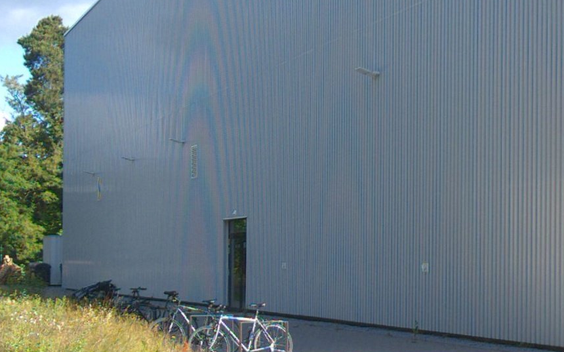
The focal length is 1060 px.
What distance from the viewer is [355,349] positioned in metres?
20.3

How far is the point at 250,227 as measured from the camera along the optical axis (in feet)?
112

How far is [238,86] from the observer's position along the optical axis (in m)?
35.5

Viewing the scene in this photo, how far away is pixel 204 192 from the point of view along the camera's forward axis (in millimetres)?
38628

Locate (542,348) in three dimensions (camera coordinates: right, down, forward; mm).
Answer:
(4897, 3085, 19527)

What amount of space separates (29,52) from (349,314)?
5914 centimetres

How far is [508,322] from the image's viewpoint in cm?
2041

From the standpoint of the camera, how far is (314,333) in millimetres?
24681

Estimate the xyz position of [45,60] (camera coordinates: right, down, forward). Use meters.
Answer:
(-17.20, -7.95, 79.65)

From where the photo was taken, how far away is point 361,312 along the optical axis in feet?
86.8

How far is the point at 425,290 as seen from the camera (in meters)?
23.5

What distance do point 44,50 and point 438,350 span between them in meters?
64.6

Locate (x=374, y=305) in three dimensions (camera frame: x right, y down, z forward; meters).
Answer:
(2.28, 3.03, 25.82)

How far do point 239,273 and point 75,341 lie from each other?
2326 cm

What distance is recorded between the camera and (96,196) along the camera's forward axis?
55.6 meters
